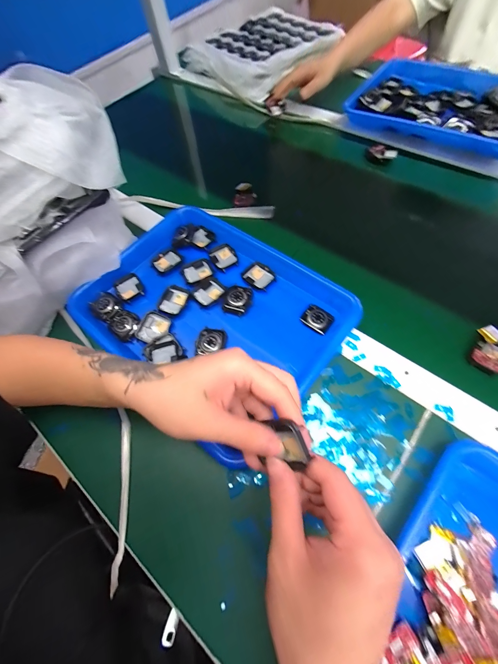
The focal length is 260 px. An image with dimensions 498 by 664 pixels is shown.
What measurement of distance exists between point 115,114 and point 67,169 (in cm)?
55.7

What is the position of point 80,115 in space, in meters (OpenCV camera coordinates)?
(-0.182, -0.233, 0.279)

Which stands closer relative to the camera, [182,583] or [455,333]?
[182,583]

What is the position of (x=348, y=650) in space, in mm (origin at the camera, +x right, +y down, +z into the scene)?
(47, 150, 122)

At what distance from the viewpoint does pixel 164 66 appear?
2.330 ft

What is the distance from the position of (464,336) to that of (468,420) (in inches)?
4.86

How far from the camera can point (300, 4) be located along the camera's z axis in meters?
1.305

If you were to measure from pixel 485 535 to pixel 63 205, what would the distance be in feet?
1.814

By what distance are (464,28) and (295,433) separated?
97.5cm

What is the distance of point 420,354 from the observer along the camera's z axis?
375mm

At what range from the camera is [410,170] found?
46.8cm

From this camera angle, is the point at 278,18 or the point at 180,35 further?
the point at 180,35

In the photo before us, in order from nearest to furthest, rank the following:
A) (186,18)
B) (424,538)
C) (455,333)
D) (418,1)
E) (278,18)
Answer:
1. (424,538)
2. (455,333)
3. (418,1)
4. (278,18)
5. (186,18)

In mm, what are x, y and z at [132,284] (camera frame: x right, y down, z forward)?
(-176, -71, 390)

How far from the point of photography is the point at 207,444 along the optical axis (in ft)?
0.874

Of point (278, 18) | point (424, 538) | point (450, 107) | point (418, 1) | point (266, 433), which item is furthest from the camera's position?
point (278, 18)

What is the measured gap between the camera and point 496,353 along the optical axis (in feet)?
0.981

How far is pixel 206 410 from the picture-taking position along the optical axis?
0.595 feet

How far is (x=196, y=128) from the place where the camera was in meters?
0.715

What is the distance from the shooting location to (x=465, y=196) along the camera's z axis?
1.454ft

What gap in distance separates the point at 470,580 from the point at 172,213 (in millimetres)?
539

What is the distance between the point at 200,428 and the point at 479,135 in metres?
0.624

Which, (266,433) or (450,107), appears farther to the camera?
(450,107)
